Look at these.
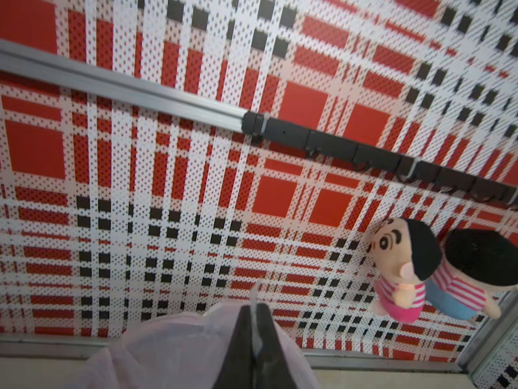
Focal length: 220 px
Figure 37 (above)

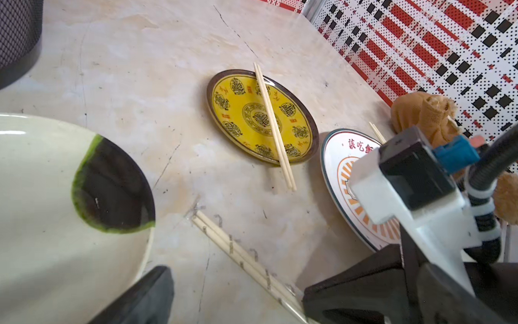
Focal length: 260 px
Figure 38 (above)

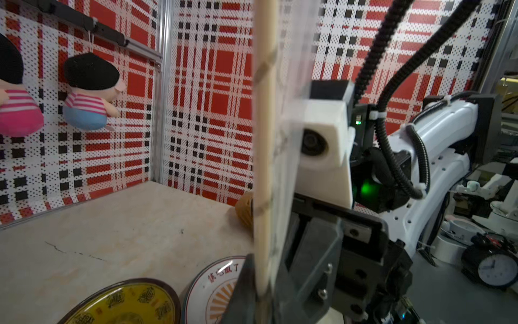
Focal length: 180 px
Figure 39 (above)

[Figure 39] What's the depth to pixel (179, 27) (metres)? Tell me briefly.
It's about 0.683 m away.

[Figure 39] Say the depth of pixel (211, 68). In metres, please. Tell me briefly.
It's 0.678 m away.

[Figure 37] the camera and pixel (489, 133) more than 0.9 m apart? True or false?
false

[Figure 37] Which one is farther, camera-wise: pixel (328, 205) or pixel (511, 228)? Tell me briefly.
It would be pixel (511, 228).

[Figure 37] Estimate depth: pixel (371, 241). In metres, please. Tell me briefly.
Somewhere near 0.473 m.

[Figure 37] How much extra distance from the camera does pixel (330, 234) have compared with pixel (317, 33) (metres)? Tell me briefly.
Looks like 0.145 m.

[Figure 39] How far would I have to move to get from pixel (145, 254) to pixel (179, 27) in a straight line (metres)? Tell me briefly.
About 0.722 m.

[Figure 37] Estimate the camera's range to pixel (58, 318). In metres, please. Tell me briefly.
About 0.414 m.

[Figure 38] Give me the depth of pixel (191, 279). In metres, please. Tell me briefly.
0.189 m, roughly.

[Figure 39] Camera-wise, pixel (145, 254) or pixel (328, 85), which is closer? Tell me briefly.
Pixel (328, 85) is closer to the camera.

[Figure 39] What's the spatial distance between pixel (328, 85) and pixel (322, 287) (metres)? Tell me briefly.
My estimate is 0.120 m.

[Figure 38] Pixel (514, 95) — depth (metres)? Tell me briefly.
Pixel (514, 95) sits about 0.466 m away.

